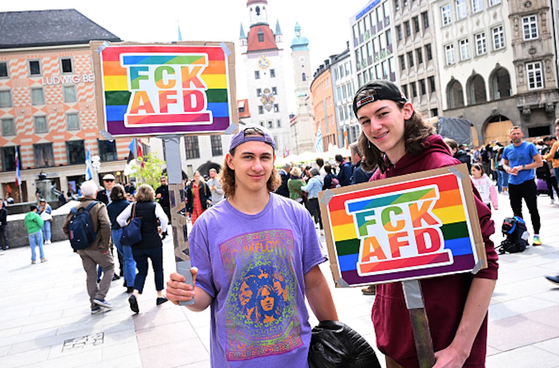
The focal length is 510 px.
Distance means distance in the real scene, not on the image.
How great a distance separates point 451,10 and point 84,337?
42172 millimetres

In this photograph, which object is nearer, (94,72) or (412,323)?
(412,323)

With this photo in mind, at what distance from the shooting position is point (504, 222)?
820cm

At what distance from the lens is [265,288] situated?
2.33 m

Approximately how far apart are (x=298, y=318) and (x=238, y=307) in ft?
0.97

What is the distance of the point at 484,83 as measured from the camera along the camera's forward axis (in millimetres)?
39188

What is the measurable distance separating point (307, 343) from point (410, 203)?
868mm

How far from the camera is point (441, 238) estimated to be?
1961mm

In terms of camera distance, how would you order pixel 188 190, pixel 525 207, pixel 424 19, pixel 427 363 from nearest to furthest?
pixel 427 363 → pixel 525 207 → pixel 188 190 → pixel 424 19

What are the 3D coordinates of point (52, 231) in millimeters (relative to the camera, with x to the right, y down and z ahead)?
(-9330, 1936, 20750)

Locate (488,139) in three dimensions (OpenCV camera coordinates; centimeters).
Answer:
(1629, -349, 3953)

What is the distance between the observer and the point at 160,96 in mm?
2387

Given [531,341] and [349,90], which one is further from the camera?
[349,90]

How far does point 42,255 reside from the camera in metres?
14.8

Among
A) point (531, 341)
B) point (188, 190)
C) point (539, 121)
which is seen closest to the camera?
point (531, 341)

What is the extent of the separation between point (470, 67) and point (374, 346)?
39.4 meters

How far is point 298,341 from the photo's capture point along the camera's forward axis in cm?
235

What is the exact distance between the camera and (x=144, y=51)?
2.41 metres

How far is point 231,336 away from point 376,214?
88 centimetres

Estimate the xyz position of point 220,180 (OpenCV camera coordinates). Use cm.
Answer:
(-31, -2, 269)

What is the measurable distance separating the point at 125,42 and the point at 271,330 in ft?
5.01

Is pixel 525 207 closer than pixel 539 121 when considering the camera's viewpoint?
Yes

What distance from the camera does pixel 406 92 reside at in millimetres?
49344
